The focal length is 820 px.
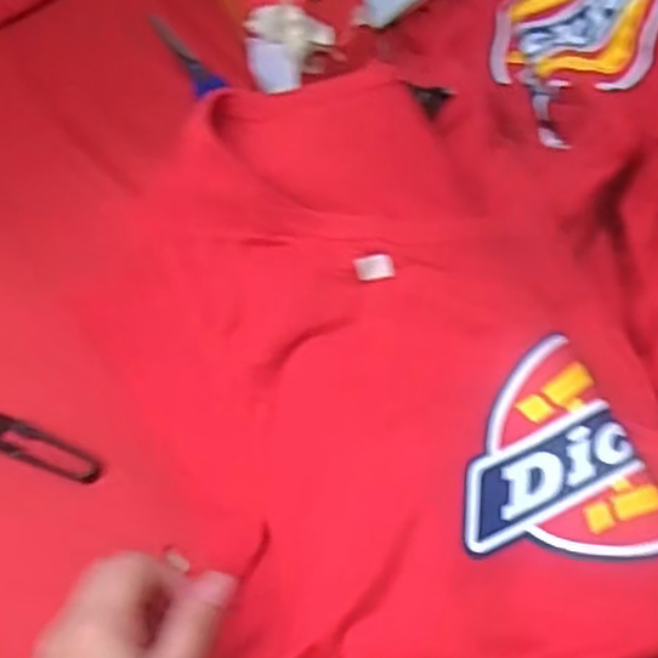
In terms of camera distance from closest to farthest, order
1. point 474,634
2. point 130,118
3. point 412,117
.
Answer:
point 474,634 → point 412,117 → point 130,118

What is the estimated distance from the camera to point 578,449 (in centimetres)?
42.8

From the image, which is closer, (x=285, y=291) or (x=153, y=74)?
(x=285, y=291)

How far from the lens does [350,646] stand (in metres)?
0.396

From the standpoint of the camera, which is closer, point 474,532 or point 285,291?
point 474,532

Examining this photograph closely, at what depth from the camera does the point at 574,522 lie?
16.23 inches

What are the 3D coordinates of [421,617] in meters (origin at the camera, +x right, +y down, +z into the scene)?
(0.047, 0.145, 0.395)

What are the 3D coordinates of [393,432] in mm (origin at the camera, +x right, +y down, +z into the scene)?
(36, 56, 435)

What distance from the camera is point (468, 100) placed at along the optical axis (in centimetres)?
53.4

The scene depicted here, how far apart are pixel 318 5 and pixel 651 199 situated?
26.4cm

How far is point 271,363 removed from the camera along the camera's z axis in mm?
462

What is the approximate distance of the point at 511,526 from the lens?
408 mm

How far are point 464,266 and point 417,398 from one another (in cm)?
8.3

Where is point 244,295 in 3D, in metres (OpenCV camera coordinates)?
(-0.046, -0.017, 0.474)

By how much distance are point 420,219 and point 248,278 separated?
10.4cm

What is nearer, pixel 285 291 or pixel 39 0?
pixel 285 291

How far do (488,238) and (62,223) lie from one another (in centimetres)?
29.6

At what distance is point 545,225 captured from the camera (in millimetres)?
494

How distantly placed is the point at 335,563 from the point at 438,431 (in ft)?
0.289

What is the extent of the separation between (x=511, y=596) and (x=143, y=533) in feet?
0.729

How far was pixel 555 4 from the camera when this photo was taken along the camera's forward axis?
0.637 metres

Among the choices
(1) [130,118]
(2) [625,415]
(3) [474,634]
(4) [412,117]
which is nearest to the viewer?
(3) [474,634]

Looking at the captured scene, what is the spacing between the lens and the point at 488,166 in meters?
0.513
